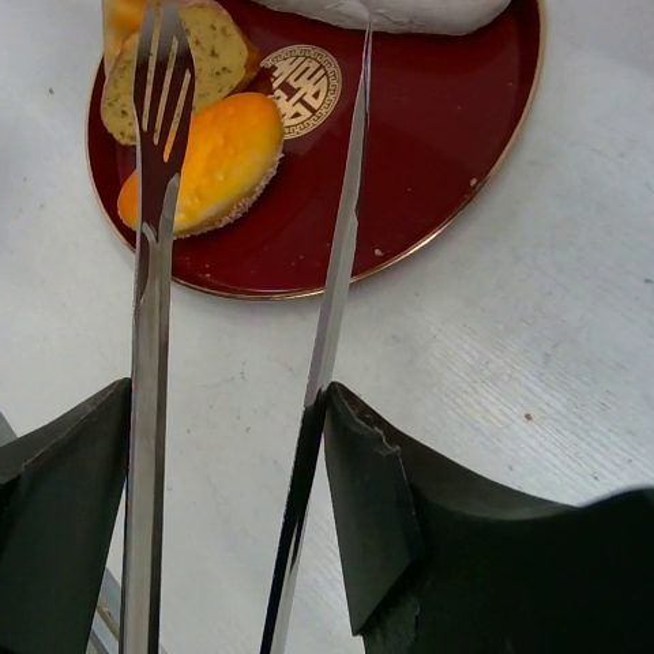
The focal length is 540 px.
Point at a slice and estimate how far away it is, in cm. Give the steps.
Location: (237, 135)
Endpoints: (220, 226), (244, 93)
Apparent span = √((244 - 220)² + (226 - 93)²) = 135 px
Real span ≈ 7.9 cm
Depth = focal length · real span / apparent span = 540 · 7.9 / 135 = 31.6 cm
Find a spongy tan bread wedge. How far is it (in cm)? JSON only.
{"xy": [225, 55], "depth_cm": 34.7}
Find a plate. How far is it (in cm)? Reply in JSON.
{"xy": [451, 96], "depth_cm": 31.9}
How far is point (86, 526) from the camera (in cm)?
10.6
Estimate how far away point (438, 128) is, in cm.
31.8
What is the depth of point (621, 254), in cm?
27.5
